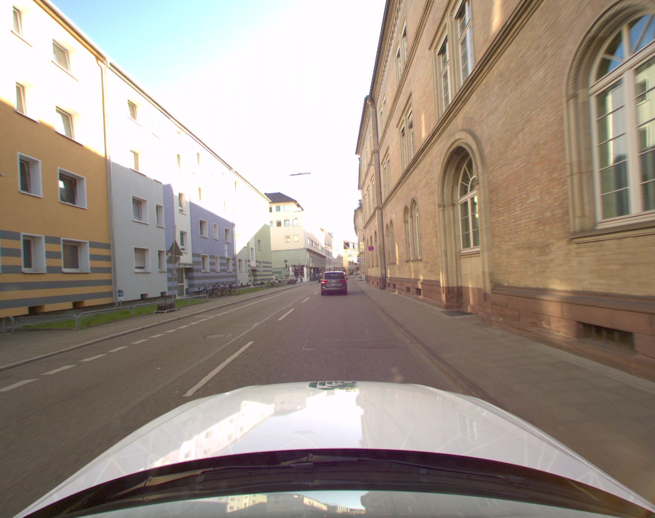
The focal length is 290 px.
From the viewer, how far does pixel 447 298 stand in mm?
9502

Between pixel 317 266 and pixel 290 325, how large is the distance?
63.3m

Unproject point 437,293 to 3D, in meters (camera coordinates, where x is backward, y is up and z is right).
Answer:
(-10.35, -1.21, 3.91)

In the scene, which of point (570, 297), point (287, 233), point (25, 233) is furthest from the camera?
point (287, 233)

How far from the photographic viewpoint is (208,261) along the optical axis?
23978 mm

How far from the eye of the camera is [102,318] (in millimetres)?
11580

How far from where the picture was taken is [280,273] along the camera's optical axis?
57.1m

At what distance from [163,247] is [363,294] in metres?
13.0

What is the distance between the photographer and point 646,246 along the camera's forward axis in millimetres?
3429

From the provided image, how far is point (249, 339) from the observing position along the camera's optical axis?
6809 mm

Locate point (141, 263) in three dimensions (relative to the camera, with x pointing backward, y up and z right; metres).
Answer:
(-16.66, -0.25, -10.50)

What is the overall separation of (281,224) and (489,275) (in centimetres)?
5232

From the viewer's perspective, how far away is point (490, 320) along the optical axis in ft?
22.2

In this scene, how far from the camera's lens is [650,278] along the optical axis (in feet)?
11.1

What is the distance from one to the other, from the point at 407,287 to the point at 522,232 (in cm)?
971

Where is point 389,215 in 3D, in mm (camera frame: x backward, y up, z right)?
(-18842, 2679, 3992)

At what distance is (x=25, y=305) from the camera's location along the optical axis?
1012 cm

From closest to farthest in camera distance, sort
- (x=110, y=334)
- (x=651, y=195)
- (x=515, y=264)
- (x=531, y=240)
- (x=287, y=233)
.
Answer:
(x=531, y=240) < (x=515, y=264) < (x=110, y=334) < (x=651, y=195) < (x=287, y=233)

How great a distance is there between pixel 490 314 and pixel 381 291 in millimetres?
12718

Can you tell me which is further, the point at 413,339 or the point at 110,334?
the point at 110,334

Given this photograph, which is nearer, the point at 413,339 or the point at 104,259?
the point at 413,339

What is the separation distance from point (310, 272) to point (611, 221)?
59260 mm

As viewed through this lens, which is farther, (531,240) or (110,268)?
(110,268)
